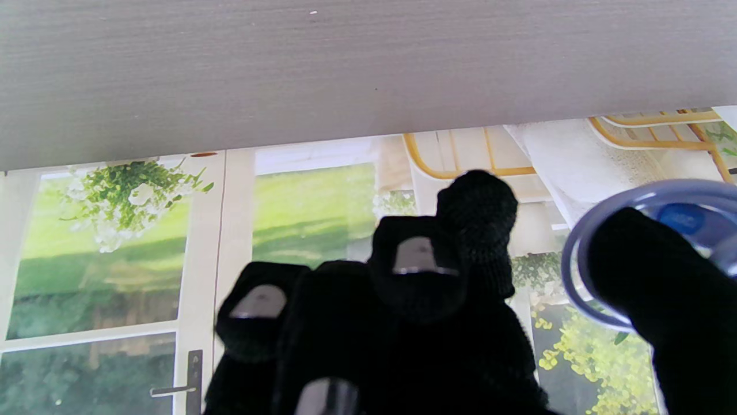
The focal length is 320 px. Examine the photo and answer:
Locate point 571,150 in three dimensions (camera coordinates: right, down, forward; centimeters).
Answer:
(27.9, -7.8, 44.8)

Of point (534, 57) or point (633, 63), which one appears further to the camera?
point (633, 63)

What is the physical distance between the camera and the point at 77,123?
10.98 inches

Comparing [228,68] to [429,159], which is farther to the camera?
[429,159]

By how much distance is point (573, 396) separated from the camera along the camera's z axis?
392 mm

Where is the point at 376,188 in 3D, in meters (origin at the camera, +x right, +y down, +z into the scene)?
(0.002, -0.021, 0.404)

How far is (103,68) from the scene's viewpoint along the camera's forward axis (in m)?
0.212

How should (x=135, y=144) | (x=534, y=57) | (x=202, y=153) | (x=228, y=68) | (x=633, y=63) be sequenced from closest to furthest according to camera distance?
(x=228, y=68), (x=534, y=57), (x=633, y=63), (x=135, y=144), (x=202, y=153)

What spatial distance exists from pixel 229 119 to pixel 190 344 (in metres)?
0.249

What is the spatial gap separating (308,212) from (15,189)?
366 millimetres

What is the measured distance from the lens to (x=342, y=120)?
343 millimetres

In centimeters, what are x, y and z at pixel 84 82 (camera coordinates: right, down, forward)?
(-21.0, -8.8, 22.3)

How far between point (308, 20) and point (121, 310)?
0.373 meters

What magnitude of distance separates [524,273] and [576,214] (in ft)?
0.370

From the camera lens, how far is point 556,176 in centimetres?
43.8

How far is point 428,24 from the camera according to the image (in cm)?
20.9

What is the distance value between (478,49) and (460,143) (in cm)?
19.6

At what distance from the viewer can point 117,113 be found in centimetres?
27.2

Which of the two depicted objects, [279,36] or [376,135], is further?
[376,135]

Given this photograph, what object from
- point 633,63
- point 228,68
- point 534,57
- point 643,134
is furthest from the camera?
point 643,134

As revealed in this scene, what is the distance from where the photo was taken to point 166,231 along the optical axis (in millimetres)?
373

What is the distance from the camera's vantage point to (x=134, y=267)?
362 millimetres

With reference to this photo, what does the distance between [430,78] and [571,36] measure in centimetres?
11.0
